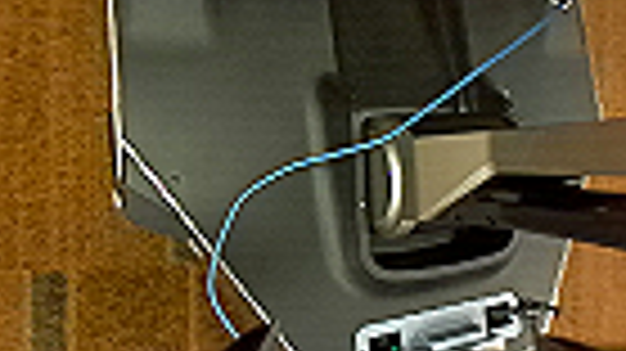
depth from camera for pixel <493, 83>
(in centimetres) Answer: 52.2 centimetres
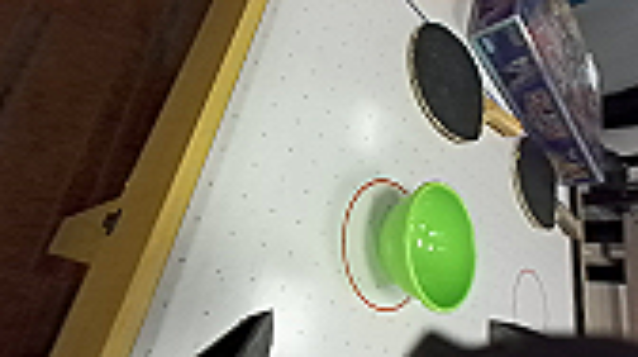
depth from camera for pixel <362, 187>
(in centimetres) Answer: 32.5 centimetres
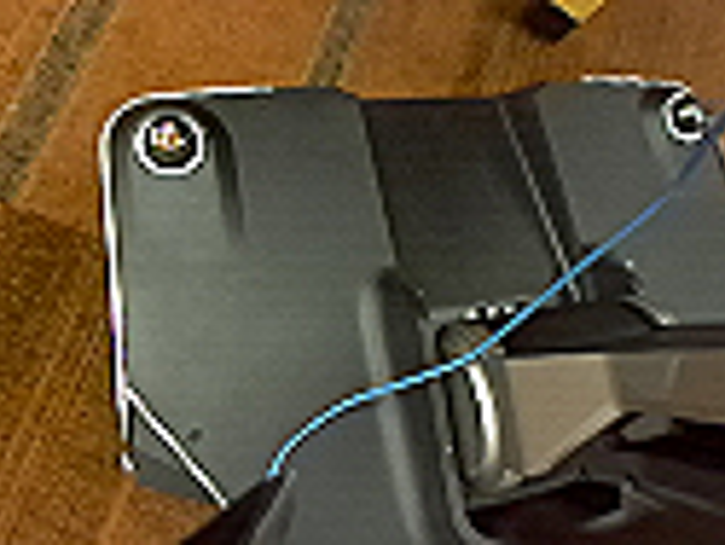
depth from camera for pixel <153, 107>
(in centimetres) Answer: 43.6 centimetres
